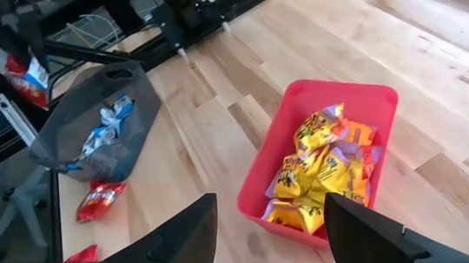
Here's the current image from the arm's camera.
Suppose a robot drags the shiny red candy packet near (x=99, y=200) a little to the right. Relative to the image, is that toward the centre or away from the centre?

toward the centre

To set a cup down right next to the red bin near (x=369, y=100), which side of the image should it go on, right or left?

right

